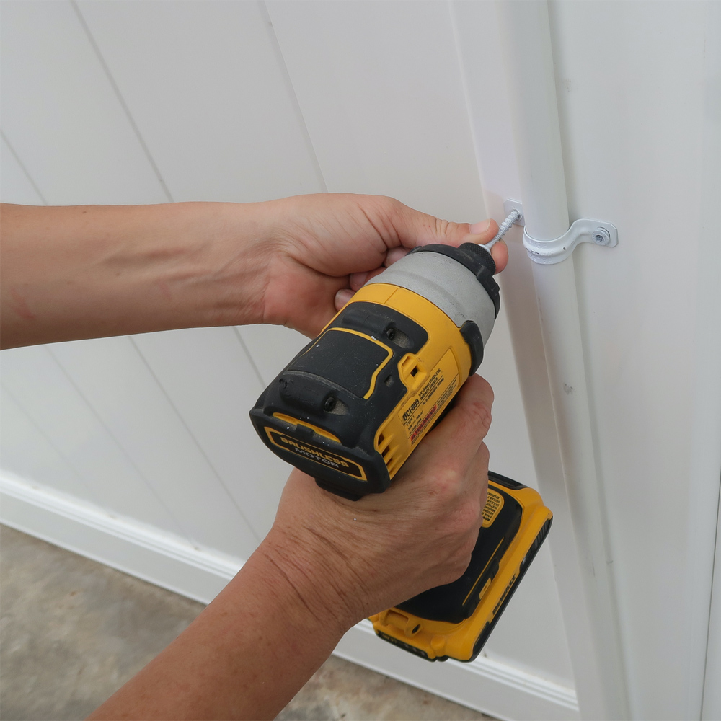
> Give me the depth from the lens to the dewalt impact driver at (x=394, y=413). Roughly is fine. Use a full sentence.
From the look of it, the dewalt impact driver at (x=394, y=413) is 445 mm from the camera.
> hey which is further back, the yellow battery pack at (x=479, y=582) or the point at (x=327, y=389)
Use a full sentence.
Checking the yellow battery pack at (x=479, y=582) against the point at (x=327, y=389), the farther from the camera turns out to be the yellow battery pack at (x=479, y=582).
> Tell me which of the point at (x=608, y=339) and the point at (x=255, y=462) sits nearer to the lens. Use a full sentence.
Of the point at (x=608, y=339) and the point at (x=255, y=462), the camera is closer to the point at (x=608, y=339).
